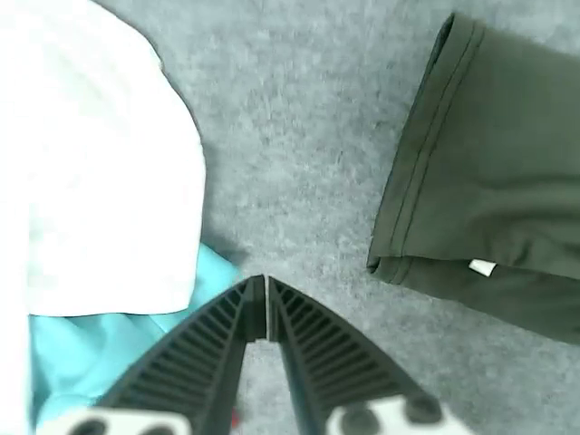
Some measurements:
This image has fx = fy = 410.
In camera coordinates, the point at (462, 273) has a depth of 24.7 cm.
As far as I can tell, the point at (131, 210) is 23.3 cm from the camera.
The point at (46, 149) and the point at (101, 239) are 5.5 cm apart.
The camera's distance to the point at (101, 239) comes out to 23.0 cm.
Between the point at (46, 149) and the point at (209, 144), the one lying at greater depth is the point at (209, 144).
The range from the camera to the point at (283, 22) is 24.9 cm.
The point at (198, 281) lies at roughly 24.0 cm from the camera.
